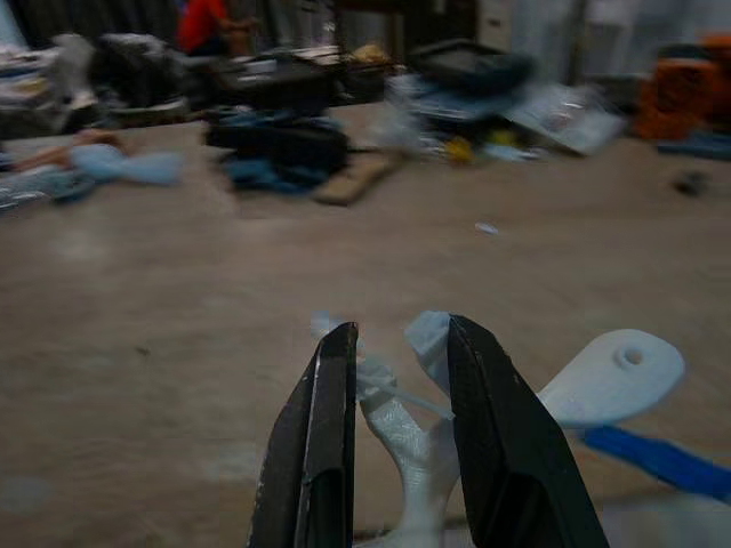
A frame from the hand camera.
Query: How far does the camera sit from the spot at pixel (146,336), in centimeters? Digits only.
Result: 31.5
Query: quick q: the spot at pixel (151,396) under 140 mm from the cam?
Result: nope
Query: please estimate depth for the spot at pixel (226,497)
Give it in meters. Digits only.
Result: 0.206
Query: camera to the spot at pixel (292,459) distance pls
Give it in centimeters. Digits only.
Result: 7.0
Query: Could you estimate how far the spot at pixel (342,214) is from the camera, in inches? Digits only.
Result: 17.8
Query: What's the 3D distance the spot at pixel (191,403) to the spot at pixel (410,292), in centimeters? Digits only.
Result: 15.7
